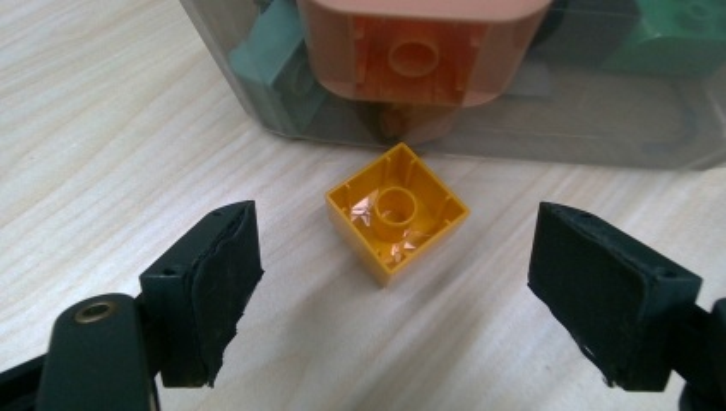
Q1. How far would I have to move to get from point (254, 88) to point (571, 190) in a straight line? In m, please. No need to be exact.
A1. 0.12 meters

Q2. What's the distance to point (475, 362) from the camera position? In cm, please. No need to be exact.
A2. 12 centimeters

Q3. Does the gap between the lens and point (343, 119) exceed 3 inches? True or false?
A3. True

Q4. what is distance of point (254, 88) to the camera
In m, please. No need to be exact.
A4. 0.12 meters

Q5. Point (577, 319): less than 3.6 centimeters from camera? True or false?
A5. False

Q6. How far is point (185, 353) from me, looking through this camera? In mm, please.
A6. 65 millimeters

